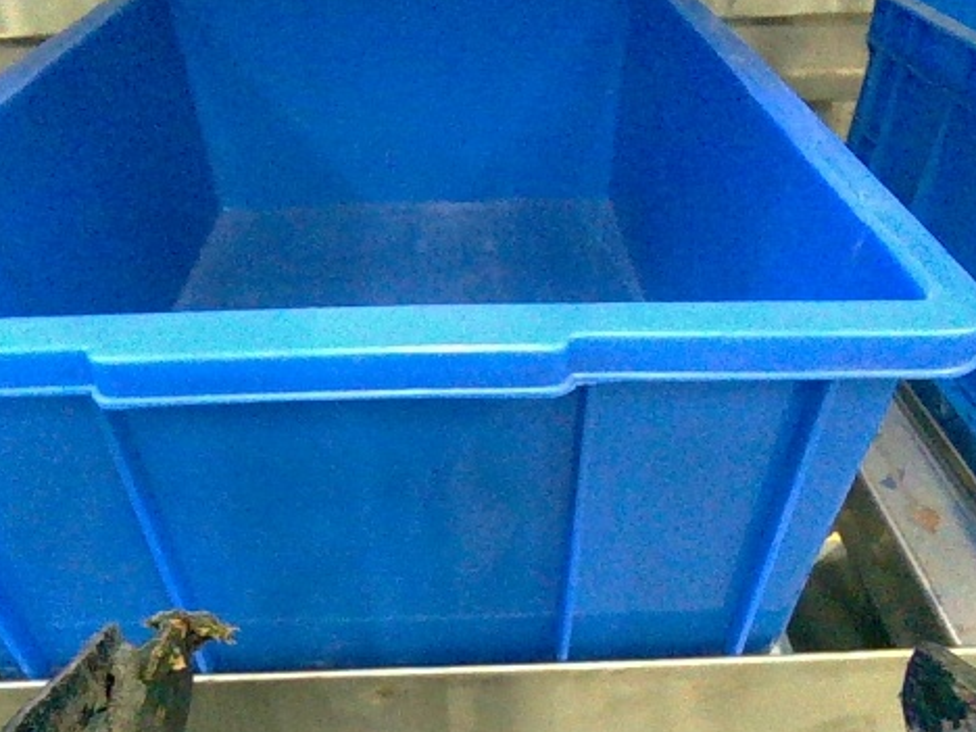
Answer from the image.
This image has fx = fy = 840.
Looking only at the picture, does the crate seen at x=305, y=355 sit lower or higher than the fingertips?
higher
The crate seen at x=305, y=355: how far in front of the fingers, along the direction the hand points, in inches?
4.5
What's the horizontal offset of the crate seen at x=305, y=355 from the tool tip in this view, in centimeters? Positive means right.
-5.1
